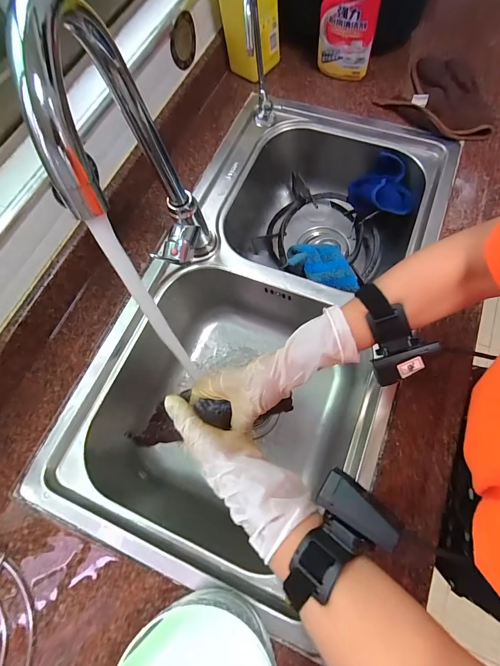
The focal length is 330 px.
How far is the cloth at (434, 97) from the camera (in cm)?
58.6
